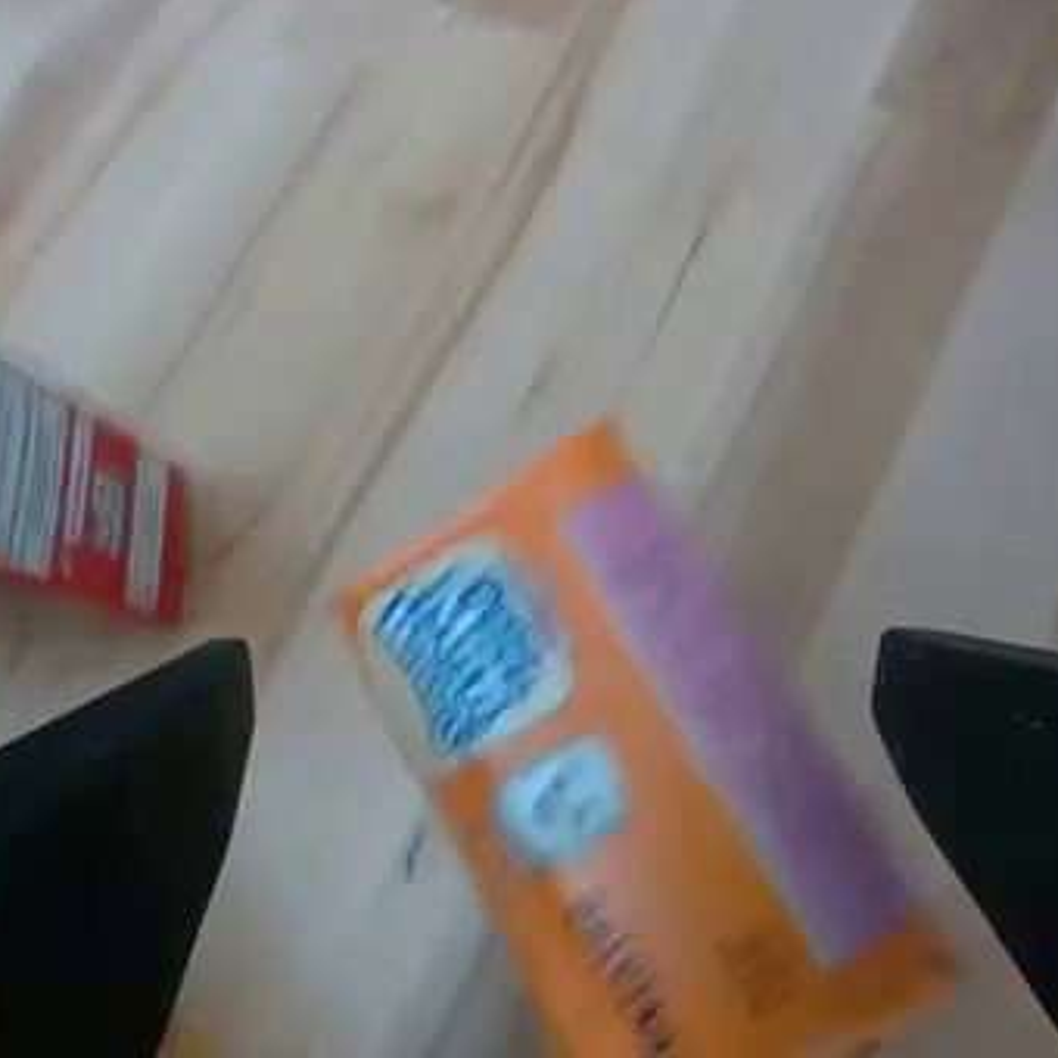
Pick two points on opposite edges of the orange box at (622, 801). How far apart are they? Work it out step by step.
Physical size ≈ 4.1 cm
Edge pixels: (476, 891), (795, 697)
Size in the image = √((795 - 476)² + (891 - 697)²) = 373 px
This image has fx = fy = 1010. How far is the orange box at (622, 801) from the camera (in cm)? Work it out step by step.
Distance from the camera = focal length · physical size / size in the image = 1010 · 4.1 / 373 = 11.1 cm
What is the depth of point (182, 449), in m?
0.27
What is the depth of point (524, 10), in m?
0.29
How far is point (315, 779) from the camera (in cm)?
25.2
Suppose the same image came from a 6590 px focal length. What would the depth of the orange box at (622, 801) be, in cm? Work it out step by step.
Distance from the camera = focal length · physical size / size in the image = 6590 · 4.1 / 373 = 72.4 cm
